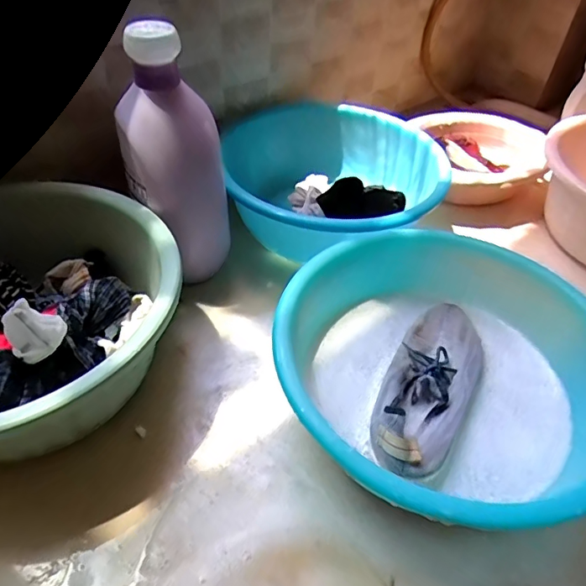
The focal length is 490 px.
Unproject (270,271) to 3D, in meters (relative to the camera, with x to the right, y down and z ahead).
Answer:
(-0.035, -0.034, 0.767)

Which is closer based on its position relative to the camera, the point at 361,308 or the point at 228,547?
the point at 228,547

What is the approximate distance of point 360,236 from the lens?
647 mm

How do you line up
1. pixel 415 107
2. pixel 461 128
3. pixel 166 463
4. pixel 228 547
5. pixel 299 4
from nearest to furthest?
1. pixel 228 547
2. pixel 166 463
3. pixel 299 4
4. pixel 461 128
5. pixel 415 107

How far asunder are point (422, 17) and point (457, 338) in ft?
2.366

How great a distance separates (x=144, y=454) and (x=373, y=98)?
910 mm

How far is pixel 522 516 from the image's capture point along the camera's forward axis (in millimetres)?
397

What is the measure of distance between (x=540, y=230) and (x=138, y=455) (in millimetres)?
753

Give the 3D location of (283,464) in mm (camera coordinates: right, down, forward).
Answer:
(-11, 194, 549)

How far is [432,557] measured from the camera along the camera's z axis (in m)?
0.494

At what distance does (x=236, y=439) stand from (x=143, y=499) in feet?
0.381

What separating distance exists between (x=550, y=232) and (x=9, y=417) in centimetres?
83.9

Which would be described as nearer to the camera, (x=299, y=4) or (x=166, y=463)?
(x=166, y=463)

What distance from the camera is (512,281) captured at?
631mm

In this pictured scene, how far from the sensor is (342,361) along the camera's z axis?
23.73 inches

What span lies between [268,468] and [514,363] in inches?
12.96

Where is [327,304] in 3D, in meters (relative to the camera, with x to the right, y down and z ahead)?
(0.047, 0.016, 0.668)

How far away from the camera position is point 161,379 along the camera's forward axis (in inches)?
24.57

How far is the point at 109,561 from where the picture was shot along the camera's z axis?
464 mm

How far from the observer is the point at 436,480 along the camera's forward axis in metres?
0.488

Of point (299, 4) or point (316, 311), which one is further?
point (299, 4)

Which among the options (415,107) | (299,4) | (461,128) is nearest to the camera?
(299,4)

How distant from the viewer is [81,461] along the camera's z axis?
542mm
